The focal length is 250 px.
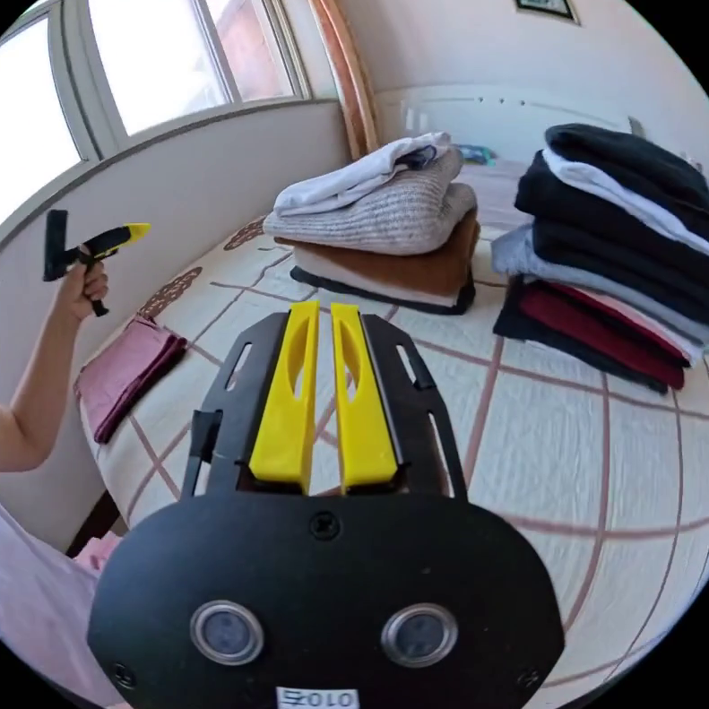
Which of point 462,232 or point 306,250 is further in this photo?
point 306,250

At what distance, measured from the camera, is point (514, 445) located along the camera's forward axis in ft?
0.812

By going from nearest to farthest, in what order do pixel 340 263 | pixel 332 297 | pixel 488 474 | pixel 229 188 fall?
pixel 488 474 < pixel 340 263 < pixel 332 297 < pixel 229 188

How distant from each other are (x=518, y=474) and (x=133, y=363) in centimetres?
67.9

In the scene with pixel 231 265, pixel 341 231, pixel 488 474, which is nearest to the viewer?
pixel 488 474

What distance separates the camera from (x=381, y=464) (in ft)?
0.212

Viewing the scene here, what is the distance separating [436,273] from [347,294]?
18.2 cm

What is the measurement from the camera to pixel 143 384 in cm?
37.8

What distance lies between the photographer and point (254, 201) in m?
0.990

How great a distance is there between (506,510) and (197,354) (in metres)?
0.548

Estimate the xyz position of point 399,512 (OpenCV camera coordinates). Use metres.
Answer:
(0.011, 0.035, 0.050)

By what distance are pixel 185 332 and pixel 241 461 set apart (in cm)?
57.5

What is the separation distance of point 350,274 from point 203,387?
1.043ft

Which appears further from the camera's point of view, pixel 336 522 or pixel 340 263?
pixel 340 263

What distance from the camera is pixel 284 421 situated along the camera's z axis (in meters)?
0.071

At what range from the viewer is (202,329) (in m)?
0.493

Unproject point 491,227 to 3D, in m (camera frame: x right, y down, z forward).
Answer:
(0.365, -0.322, 0.553)

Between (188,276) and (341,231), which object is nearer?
(341,231)

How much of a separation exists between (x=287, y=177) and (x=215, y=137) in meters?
0.444

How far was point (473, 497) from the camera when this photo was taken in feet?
0.715

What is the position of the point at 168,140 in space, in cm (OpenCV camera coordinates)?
(-71.6, -83.9, 57.7)

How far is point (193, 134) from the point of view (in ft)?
2.123

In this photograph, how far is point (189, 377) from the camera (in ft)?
1.322
